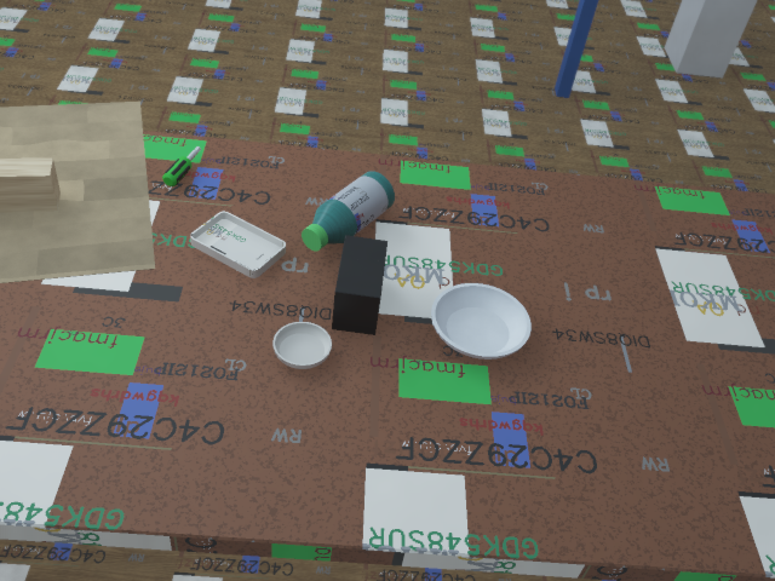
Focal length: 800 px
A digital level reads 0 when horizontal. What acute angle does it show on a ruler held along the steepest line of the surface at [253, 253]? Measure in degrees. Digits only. 0
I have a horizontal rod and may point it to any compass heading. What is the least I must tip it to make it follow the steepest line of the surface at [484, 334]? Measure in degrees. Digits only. 0
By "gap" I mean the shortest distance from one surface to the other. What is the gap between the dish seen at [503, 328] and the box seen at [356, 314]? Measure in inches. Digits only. 2
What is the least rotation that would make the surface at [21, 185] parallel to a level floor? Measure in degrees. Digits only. 90
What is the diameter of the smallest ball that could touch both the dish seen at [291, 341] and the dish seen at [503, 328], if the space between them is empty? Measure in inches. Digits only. 4
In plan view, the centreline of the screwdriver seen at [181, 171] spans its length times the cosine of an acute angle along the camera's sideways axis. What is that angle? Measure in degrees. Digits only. 72
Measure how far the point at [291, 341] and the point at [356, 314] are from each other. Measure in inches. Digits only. 3
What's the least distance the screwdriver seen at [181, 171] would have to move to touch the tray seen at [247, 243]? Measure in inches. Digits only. 3
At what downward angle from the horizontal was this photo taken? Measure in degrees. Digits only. 44
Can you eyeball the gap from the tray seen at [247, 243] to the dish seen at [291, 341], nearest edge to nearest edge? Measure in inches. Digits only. 4
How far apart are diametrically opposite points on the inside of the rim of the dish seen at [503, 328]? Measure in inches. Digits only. 4
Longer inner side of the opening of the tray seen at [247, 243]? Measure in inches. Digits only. 4
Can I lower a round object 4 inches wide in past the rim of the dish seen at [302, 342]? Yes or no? no
